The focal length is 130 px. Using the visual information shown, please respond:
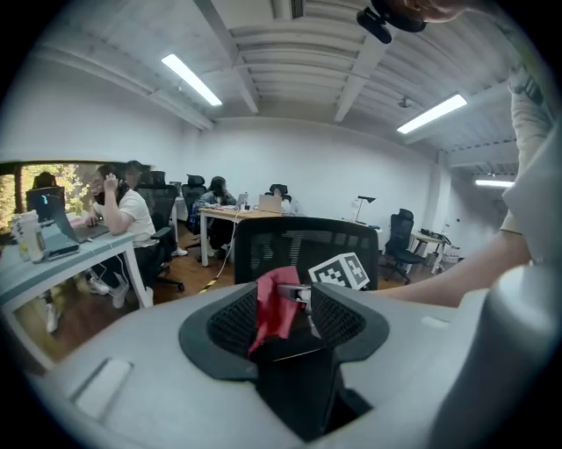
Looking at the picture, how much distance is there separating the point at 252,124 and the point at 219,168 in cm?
120.1

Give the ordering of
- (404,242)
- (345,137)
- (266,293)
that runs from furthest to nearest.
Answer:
1. (345,137)
2. (404,242)
3. (266,293)

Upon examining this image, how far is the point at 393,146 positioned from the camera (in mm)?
2172

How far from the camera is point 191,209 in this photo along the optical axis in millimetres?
1590

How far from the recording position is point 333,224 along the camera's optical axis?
0.40 meters

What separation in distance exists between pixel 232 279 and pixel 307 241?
1.34 metres

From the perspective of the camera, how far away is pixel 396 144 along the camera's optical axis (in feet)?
7.05

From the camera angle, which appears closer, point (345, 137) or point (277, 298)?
point (277, 298)

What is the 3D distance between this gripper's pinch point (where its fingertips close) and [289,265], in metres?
0.25

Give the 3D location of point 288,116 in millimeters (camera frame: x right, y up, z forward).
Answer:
(113, 2084, 2213)

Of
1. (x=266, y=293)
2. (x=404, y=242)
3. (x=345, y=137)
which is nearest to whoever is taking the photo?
(x=266, y=293)

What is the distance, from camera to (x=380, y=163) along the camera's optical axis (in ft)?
7.52

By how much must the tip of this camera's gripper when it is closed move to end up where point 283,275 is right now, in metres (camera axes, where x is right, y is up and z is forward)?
(-0.007, -0.075, 0.189)

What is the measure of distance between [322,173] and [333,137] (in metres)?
0.78

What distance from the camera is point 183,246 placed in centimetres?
179.0

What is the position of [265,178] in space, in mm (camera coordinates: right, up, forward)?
(-346, 871, 2594)

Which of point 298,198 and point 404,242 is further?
point 298,198

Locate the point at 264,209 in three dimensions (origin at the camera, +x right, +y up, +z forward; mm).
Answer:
(-236, 162, 1721)

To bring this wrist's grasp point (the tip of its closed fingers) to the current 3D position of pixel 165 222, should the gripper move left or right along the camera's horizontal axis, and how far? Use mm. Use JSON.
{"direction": "left", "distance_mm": 1071}

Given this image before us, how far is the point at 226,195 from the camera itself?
5.618 ft

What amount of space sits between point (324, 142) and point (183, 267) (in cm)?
312.1

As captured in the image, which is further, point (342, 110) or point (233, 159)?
point (233, 159)

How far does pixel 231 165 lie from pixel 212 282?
7.618 ft

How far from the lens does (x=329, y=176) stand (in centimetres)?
246.7

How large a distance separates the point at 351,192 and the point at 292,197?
1.21 metres

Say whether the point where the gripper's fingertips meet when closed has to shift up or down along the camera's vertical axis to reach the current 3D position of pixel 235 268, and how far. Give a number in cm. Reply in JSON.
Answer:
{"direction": "down", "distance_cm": 6.0}

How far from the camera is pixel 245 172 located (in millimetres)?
2603
